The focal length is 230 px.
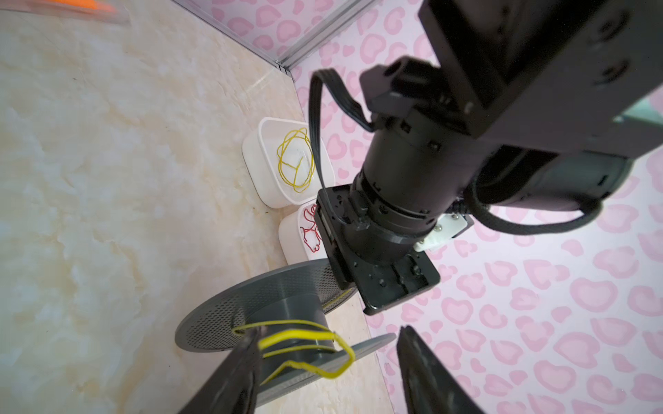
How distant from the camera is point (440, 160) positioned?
99 millimetres

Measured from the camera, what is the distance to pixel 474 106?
0.234ft

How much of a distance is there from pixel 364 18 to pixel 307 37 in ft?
0.549

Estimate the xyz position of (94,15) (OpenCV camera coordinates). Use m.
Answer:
(-0.293, -0.225, 0.288)

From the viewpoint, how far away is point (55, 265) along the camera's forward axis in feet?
0.673

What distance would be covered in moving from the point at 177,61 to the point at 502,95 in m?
0.468

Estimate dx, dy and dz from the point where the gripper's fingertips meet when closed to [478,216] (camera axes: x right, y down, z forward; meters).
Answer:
(0.082, -0.046, 0.031)

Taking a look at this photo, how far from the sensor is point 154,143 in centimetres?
30.8

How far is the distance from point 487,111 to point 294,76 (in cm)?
78.8

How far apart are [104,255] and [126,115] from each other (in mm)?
164

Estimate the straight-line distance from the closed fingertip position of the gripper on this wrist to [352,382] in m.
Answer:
0.551

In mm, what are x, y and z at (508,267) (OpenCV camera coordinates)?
(424, 131, 550)

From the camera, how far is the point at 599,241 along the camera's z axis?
18.91 inches

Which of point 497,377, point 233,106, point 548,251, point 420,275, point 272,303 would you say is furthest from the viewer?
point 497,377

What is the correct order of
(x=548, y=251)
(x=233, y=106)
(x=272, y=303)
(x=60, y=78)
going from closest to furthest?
1. (x=272, y=303)
2. (x=60, y=78)
3. (x=233, y=106)
4. (x=548, y=251)

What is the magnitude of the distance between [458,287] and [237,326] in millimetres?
581

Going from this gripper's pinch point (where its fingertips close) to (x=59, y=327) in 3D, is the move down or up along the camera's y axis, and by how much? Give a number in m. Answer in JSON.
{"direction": "down", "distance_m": 0.045}

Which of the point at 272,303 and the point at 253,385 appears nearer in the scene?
the point at 253,385

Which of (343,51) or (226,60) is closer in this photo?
(226,60)

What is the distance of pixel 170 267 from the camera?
0.282m

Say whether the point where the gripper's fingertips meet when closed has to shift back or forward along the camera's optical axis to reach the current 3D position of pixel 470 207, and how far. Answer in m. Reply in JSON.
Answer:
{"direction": "forward", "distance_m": 0.032}

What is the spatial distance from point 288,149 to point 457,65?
1.719ft

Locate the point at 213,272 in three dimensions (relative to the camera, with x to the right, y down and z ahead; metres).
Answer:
(-0.163, 0.084, 0.327)

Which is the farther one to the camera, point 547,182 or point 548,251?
point 548,251

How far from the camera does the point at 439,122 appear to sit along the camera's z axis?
9.1cm

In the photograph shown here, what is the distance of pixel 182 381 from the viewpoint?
0.260m

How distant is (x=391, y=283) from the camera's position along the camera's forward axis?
0.164 m
